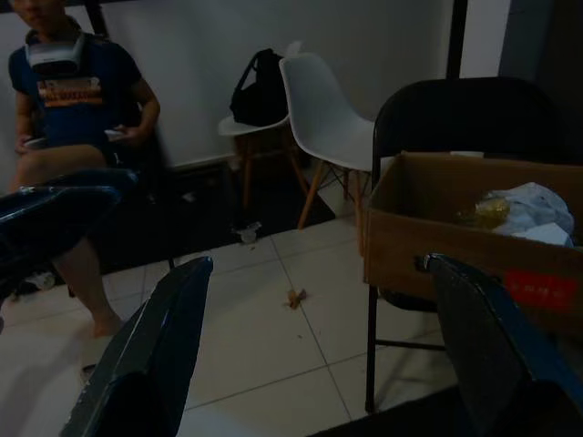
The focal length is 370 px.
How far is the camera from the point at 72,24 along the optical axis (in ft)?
4.13

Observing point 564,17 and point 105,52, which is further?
point 105,52

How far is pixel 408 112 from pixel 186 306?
884mm

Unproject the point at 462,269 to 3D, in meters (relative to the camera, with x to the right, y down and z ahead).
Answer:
(0.042, 0.014, 0.091)

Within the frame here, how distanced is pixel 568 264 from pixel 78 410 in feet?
2.04

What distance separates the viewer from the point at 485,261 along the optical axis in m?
0.57

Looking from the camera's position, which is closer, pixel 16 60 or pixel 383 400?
pixel 383 400

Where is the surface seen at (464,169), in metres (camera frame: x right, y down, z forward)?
(0.384, -0.093, 0.819)

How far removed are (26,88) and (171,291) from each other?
1.57 meters

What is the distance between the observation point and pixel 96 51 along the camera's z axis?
1.29 m

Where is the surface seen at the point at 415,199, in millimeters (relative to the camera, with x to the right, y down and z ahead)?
(301, -29, 893)

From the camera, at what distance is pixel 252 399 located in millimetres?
958

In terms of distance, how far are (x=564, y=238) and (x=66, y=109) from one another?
1.43 m

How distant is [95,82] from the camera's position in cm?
128.5

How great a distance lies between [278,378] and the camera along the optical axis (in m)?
1.01

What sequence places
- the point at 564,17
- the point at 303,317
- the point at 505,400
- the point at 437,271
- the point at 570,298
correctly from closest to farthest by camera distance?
the point at 505,400 < the point at 437,271 < the point at 570,298 < the point at 564,17 < the point at 303,317

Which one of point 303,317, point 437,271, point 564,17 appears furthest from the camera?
point 303,317

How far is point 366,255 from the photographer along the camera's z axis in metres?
0.69

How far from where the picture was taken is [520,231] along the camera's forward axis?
2.033 feet

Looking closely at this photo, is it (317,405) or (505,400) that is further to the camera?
(317,405)

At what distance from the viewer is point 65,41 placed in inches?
48.47

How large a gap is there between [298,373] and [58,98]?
3.903 feet

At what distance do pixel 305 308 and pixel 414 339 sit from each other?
1.163 feet
